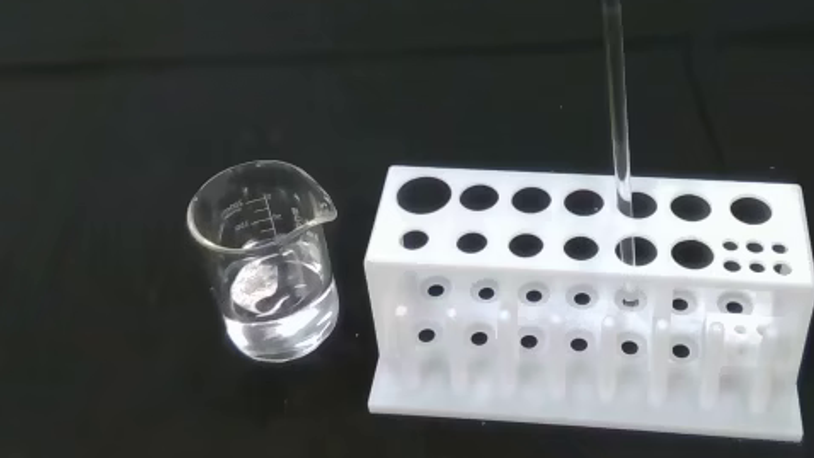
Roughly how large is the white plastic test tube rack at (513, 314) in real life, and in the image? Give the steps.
Real size ≈ 22.6 cm
Opposite edges: (368, 283), (811, 314)
Apparent size = √((811 − 368)² + (314 − 283)²) = 444 px
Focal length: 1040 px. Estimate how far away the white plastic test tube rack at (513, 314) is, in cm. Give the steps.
Depth = focal length × real size / apparent size = 1040 × 22.6 / 444 = 52.9 cm
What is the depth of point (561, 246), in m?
0.53
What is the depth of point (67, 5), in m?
0.86
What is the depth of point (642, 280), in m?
0.52
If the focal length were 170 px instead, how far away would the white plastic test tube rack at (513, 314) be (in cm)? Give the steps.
Depth = focal length × real size / apparent size = 170 × 22.6 / 444 = 8.7 cm
